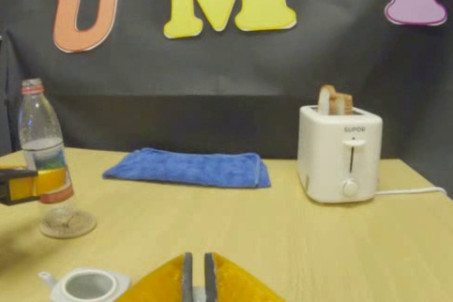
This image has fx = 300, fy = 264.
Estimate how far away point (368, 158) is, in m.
0.429
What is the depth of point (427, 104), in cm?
54.5
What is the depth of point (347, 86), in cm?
61.9
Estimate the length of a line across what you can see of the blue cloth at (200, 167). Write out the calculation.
Physical size ≈ 34.9 cm
Edge pixels: (117, 164), (267, 171)
Size in pixels = √((267 − 117)² + (171 − 164)²) = 150 px
